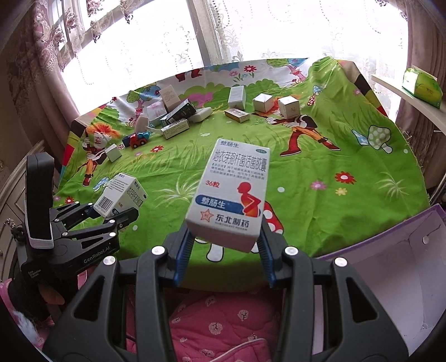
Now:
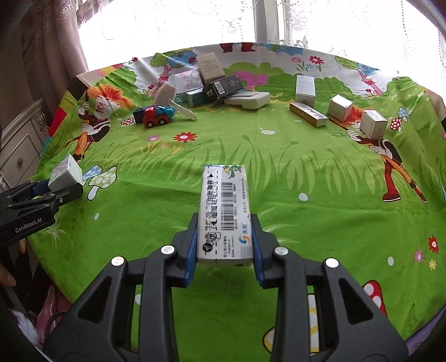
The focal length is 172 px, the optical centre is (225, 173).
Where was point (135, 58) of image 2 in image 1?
[114, 98]
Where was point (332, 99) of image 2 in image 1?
[255, 98]
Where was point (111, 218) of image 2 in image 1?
hidden
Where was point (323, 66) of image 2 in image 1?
[256, 72]
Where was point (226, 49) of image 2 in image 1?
[180, 78]
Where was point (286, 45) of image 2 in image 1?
[226, 63]
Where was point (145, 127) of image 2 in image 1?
[132, 148]
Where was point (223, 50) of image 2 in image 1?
[178, 80]
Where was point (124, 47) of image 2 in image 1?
[102, 88]
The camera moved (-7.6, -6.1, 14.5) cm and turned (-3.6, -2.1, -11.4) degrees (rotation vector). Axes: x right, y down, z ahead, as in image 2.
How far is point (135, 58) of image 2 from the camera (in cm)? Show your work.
In image 1: (114, 98)
Lens distortion: too large to triangulate
Depth by eye ≈ 42.8 cm
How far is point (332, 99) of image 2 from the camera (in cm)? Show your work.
In image 1: (255, 98)
Lens distortion: too large to triangulate
Depth by eye ≈ 26.6 cm
